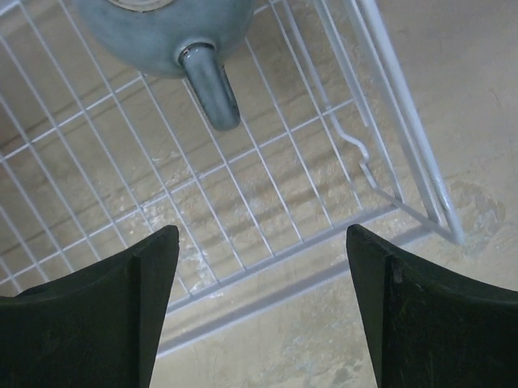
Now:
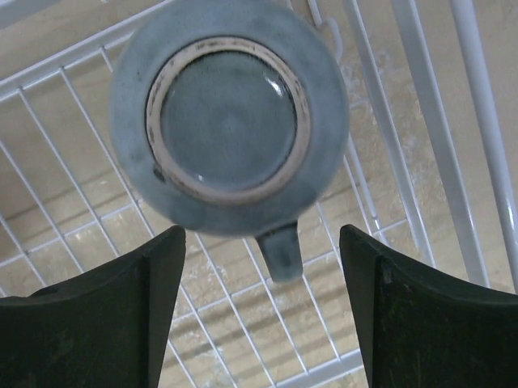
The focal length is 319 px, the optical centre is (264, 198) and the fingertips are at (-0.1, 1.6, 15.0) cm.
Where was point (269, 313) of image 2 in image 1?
[245, 216]
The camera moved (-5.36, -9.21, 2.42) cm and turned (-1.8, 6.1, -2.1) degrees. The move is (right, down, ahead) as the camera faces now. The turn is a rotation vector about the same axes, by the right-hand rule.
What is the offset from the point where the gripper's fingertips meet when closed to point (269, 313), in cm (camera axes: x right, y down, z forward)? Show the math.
Same point in image 1: (245, 216)
Lens distortion: small
Without the rotation = (245, 216) rotated by (1.8, -6.1, 2.1) degrees = (210, 205)
Disparity in y = 205 - 313 = -108 px
Pixels from centre = 205 - 198 = 7 px
Depth = (focal length · move down - pixels from centre · move ahead) / disparity = (319 · (-9.21) - 7 · 2.42) / (-108) = (-2937.99 - 16.94) / (-108) = -2954.93 / (-108) = 27.4 cm
Right of the camera = (x - centre x) · depth / focal length = (269 - 264) · 27.4 / 319 = 0.4 cm
Down from the camera = (y - centre y) · depth / focal length = (313 - 198) · 27.4 / 319 = 9.9 cm
Offset = (right, down, depth) - fingertips = (0.4, 9.9, 27.4) - (-0.1, 1.6, 15.0) = (0.5, 8.3, 12.4) cm
Between the fingers? no
